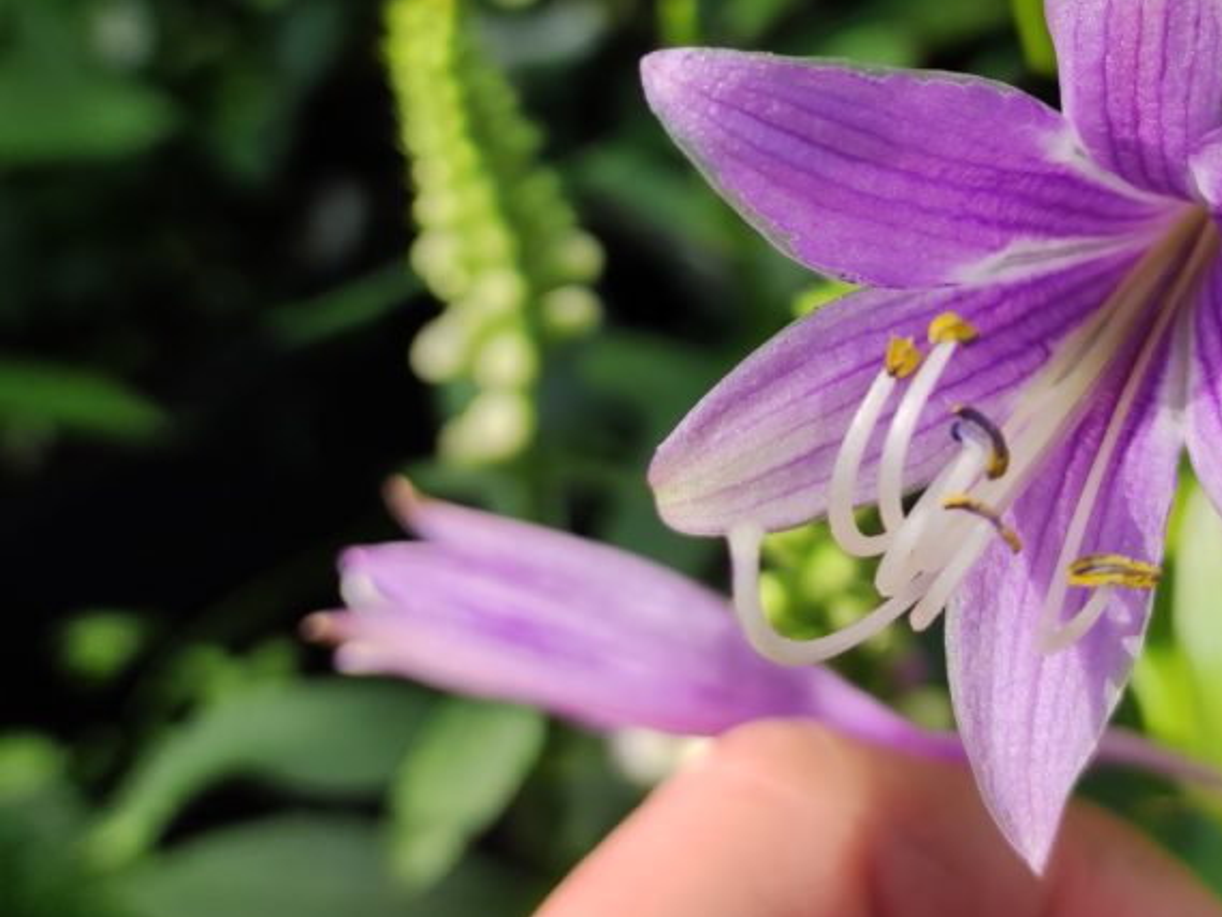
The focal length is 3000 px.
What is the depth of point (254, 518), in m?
0.401
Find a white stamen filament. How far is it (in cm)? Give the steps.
Position in the image: (982, 471)
Endpoints: (767, 656), (1214, 248)
Size in the image = √((1214 - 767)² + (656 - 248)²) = 605 px
True size ≈ 3.9 cm
Depth = focal length × true size / size in the image = 3000 × 3.9 / 605 = 19.3 cm
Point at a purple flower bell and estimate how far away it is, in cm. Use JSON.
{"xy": [1074, 327], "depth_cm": 20.7}
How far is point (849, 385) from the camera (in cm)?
19.6
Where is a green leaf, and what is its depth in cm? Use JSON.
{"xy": [323, 909], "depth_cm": 30.5}
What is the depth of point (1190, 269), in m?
0.206
